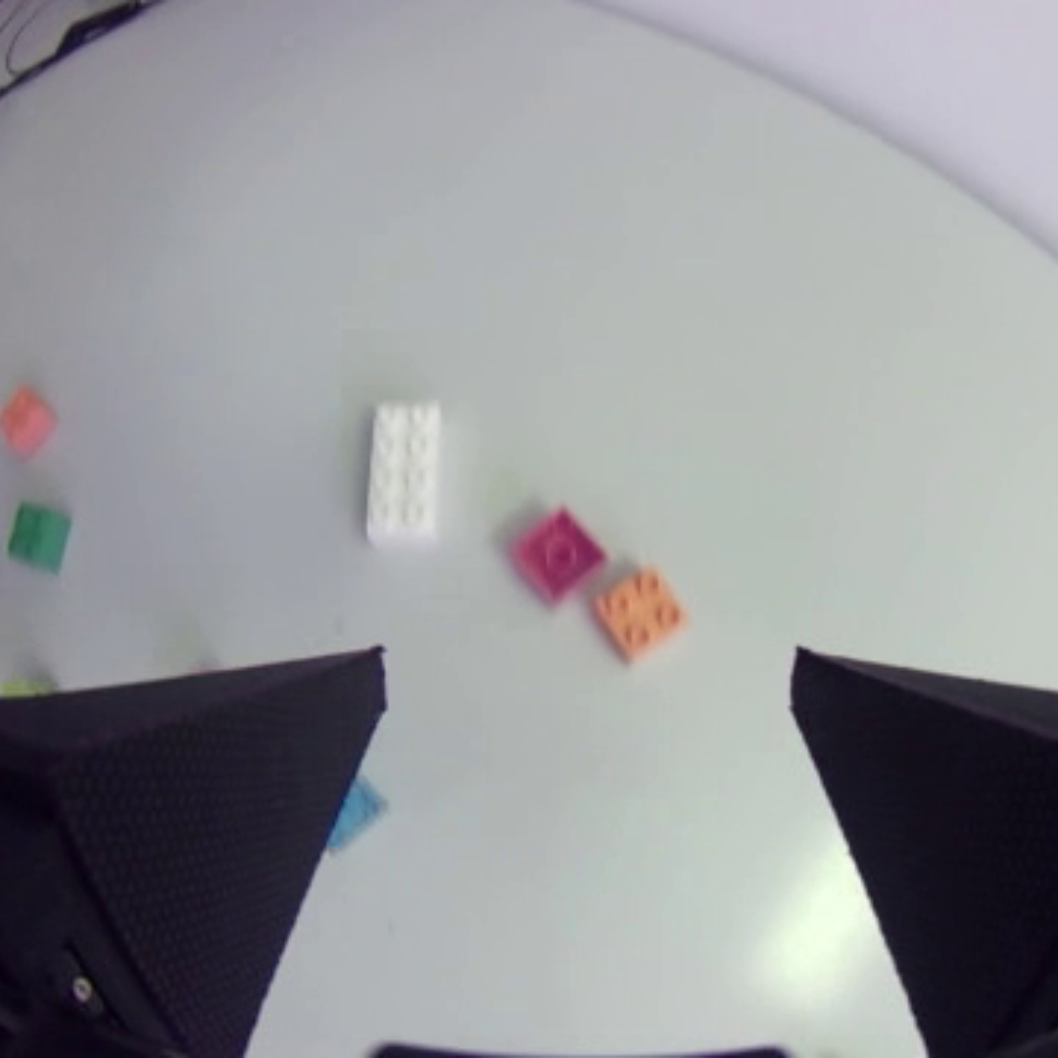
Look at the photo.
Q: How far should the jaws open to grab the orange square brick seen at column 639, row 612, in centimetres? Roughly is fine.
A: 3 centimetres
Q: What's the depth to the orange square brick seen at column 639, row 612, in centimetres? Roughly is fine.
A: 28 centimetres
